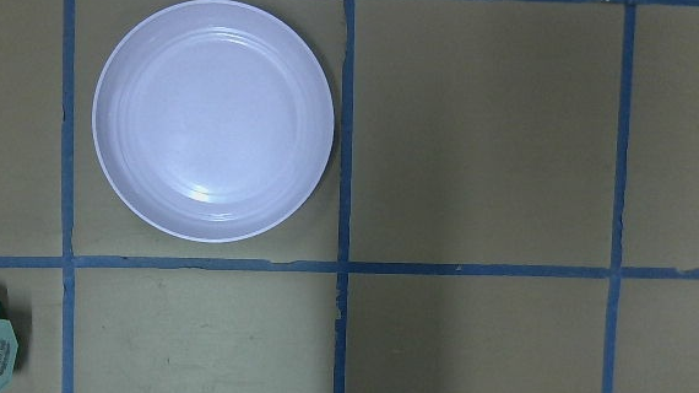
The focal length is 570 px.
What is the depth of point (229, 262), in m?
0.503
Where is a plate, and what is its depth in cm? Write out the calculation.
Pixel: (212, 114)
Edges: (92, 120), (332, 120)
Size in pixels = 332 - 92 = 240 px
Actual size ≈ 20.2 cm
Depth = focal length * actual size / size in pixels = 570 * 20.2 / 240 = 48.0 cm
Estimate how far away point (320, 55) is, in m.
0.496
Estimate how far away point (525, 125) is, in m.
0.500
